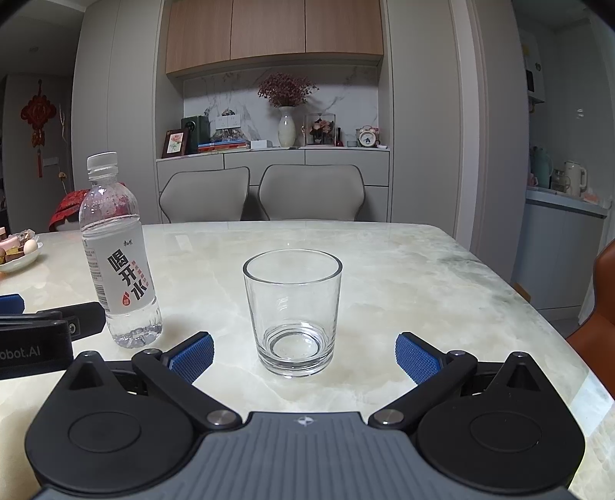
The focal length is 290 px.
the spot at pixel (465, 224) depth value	49.5 inches
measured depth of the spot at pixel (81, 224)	7.3 inches
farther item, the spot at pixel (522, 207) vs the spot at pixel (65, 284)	the spot at pixel (522, 207)
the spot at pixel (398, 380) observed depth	8.1 inches
